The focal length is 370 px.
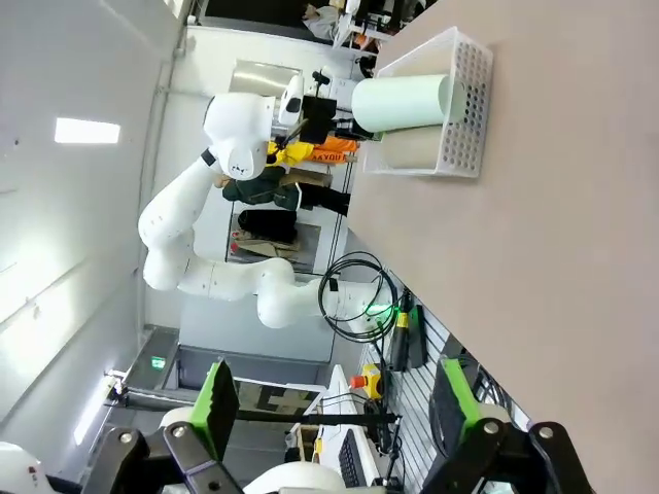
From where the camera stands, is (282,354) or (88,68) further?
(282,354)

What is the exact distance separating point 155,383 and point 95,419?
1.030m

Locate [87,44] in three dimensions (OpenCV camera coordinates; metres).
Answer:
(-1.652, -1.448, 1.830)

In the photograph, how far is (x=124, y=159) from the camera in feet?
9.935

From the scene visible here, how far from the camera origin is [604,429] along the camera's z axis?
22.1 cm

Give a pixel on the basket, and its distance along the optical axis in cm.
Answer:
(465, 98), 43.9 cm

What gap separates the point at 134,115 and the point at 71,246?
1436mm

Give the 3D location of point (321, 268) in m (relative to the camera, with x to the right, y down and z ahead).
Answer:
(-0.120, 0.110, 4.543)

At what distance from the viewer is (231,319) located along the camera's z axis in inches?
177.21

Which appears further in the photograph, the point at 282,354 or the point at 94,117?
the point at 282,354

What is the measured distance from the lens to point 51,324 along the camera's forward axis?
2127mm

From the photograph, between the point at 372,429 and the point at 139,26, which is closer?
the point at 372,429

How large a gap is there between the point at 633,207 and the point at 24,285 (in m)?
2.641

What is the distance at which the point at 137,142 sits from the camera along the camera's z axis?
327.0cm

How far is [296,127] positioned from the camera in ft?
2.063

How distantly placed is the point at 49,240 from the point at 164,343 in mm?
2710

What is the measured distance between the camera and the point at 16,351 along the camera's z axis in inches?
65.88

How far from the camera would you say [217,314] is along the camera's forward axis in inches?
175.40
